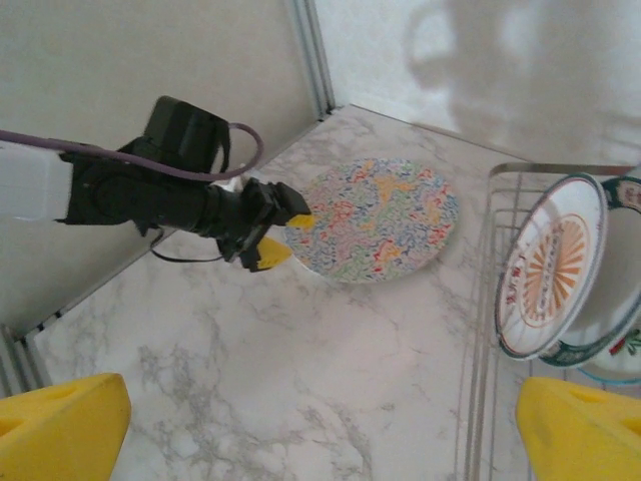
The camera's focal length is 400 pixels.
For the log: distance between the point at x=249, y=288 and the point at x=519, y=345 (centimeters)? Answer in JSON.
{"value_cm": 34.7}
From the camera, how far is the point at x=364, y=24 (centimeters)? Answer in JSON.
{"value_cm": 66.6}
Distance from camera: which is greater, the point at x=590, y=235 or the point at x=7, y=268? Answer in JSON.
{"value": "point at x=7, y=268"}
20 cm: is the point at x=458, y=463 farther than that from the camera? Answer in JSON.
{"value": true}
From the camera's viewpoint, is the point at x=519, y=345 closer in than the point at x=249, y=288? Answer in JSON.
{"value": true}
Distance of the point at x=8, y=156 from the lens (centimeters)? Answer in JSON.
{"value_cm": 27.4}
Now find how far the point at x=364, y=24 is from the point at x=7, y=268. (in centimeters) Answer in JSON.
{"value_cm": 68.8}
